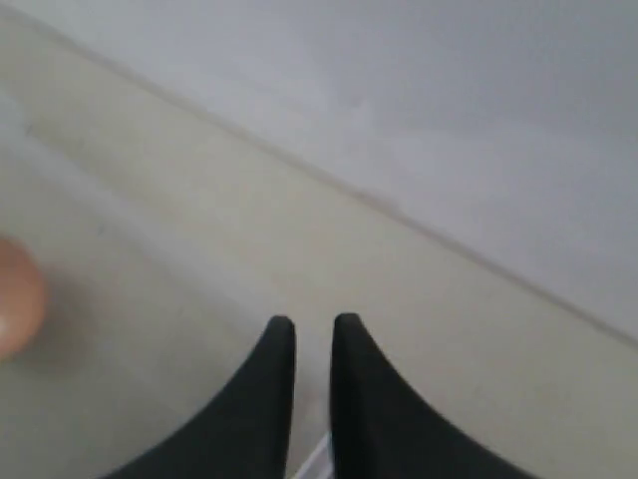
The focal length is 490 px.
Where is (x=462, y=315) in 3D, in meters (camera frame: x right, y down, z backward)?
(0.058, 0.039, -0.199)

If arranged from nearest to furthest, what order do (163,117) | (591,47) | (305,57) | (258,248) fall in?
(591,47), (305,57), (258,248), (163,117)

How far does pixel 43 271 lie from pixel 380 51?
0.559 feet

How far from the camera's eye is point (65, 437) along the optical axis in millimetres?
181

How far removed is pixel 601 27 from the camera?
10.7cm

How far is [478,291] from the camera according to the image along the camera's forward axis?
0.20m

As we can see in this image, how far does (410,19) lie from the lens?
0.14 meters

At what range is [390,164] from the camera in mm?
198

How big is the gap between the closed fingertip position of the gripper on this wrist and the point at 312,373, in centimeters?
7.4

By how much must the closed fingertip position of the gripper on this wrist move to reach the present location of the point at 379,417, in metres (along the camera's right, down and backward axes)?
(0.010, -0.002, 0.046)

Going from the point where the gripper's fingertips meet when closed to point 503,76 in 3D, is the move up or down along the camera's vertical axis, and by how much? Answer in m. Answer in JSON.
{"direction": "up", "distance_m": 0.070}

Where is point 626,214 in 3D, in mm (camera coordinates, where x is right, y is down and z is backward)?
(91, -2, -146)

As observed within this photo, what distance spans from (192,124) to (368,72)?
12.6cm

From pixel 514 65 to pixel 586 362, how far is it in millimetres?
123

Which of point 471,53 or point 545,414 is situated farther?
point 545,414

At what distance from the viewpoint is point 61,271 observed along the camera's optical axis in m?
0.22

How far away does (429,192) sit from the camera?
0.651 ft

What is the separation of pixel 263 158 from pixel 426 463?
19.6cm

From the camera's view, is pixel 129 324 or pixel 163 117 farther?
pixel 163 117

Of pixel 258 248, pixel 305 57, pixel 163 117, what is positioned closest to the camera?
pixel 305 57

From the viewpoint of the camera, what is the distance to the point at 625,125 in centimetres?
12.2

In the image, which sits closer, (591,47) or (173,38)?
(591,47)

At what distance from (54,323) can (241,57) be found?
13.3 cm

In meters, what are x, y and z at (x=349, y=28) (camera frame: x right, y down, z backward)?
(0.010, -0.058, -0.151)

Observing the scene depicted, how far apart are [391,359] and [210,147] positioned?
136mm

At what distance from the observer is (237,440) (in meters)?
0.07

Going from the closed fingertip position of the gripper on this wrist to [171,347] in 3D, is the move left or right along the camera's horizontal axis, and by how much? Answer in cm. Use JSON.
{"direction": "left", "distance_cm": 5.7}
